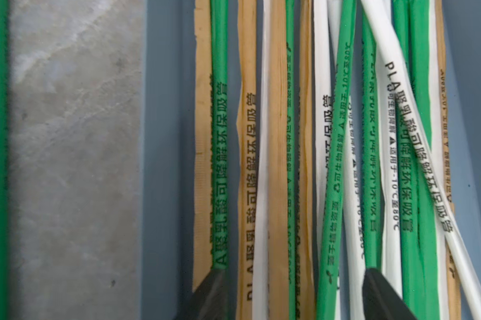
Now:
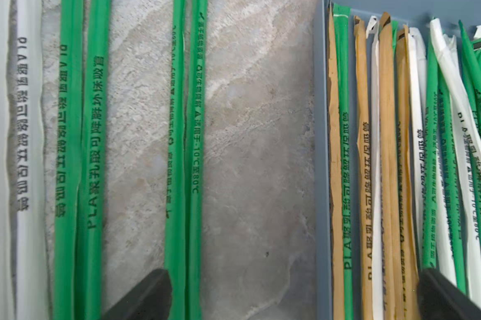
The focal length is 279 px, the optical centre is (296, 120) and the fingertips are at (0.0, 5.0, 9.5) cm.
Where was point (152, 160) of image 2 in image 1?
out of view
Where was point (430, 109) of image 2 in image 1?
[340, 67]
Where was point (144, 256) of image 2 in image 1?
out of view
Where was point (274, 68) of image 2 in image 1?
[122, 29]
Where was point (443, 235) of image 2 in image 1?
[352, 229]
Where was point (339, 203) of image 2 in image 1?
[207, 207]
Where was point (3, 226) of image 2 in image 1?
out of view
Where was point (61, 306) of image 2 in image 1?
out of view
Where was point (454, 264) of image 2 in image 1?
[365, 263]
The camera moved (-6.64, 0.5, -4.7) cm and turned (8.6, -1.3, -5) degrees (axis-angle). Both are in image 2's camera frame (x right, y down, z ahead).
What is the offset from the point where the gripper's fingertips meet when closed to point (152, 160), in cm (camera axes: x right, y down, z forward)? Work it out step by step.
Same point in image 1: out of view, so can't triangulate
Depth ≈ 16.0 cm
Right of the camera ≈ -8.3 cm
Down from the camera ≈ 2.1 cm
Offset = (right, down, depth) - fingertips = (-8.3, 2.1, 16.0) - (0.0, 5.0, 9.5) = (-8.3, -2.9, 6.5) cm
Is that point where the fingertips would close? no
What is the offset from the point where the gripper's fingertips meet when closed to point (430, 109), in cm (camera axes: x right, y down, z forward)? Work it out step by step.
Same point in image 1: (340, 67)
Lens distortion: small
Corrected for the turn = (340, 67) rotated by (-8.6, 1.3, 5) degrees = (348, 114)
Parallax in x = 348 - 430 = -82 px
Pixels from centre = 348 - 296 = 52 px
Depth = (focal length * move right - pixels from centre * move ahead) / parallax = (279 * (-6.64) - 52 * (-4.7)) / (-82) = (-1852.56 - (-244.4)) / (-82) = -1608.16 / (-82) = 19.6 cm
Right of the camera = (x - centre x) * depth / focal length = (430 - 296) * 19.6 / 279 = 9.4 cm
Down from the camera = (y - centre y) * depth / focal length = (109 - 120) * 19.6 / 279 = -0.8 cm
Offset = (right, down, depth) - fingertips = (9.4, -0.8, 19.6) - (0.0, 5.0, 9.5) = (9.4, -5.8, 10.1) cm
Is that point where the fingertips would close? no
